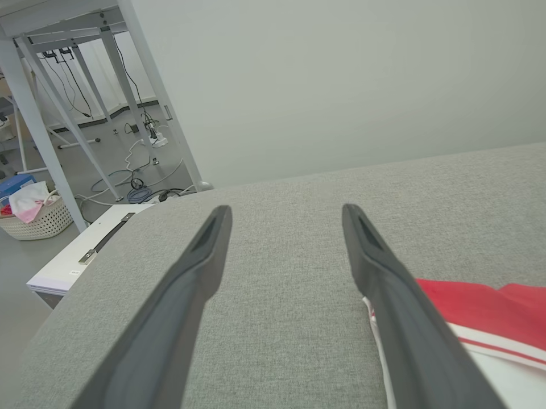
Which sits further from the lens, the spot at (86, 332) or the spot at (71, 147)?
spot at (71, 147)
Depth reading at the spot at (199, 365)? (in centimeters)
23.2
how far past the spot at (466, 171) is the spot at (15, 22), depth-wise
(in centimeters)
34.2
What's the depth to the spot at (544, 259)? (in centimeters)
23.2
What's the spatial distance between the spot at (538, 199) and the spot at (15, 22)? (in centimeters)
119.2
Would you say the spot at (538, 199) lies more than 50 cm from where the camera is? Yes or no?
No
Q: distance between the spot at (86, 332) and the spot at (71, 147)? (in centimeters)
274.0
